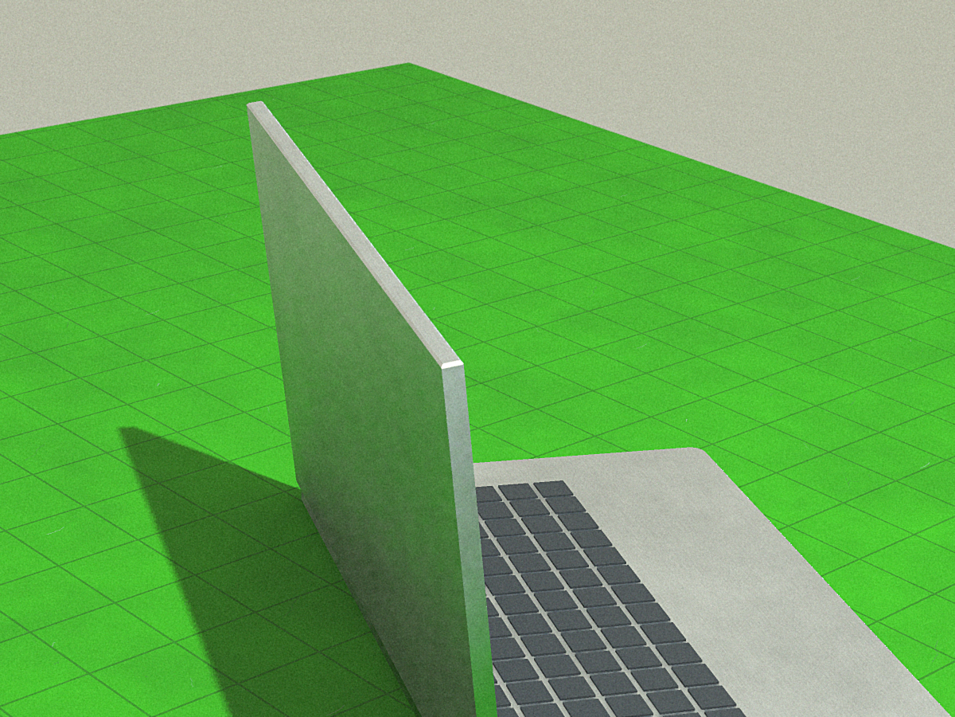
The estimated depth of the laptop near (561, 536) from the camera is 110.8 cm.
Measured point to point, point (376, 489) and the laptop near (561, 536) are 18.1 cm apart.
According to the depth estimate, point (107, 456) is 119.1 cm from the camera.
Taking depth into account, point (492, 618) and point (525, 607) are 2.0 cm apart.
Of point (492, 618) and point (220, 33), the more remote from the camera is point (220, 33).
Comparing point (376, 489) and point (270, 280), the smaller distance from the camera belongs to point (376, 489).
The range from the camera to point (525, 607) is 103.8 cm.
